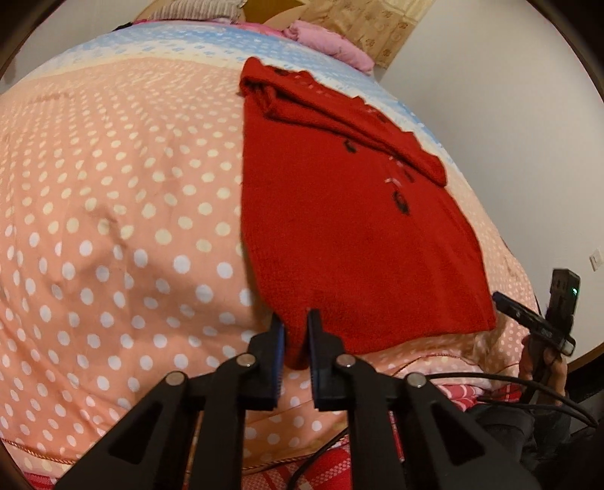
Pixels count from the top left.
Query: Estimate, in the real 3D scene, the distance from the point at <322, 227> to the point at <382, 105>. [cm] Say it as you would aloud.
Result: sixty-three centimetres
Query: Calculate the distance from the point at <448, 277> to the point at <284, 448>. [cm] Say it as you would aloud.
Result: twenty-two centimetres
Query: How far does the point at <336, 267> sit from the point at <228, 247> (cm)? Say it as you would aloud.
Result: seven centimetres
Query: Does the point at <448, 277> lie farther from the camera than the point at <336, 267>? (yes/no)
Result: yes
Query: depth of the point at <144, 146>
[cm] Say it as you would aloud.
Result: fourteen centimetres
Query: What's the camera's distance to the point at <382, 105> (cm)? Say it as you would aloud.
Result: fifty-four centimetres
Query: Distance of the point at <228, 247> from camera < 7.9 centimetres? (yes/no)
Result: no
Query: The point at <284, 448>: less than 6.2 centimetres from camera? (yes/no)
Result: no
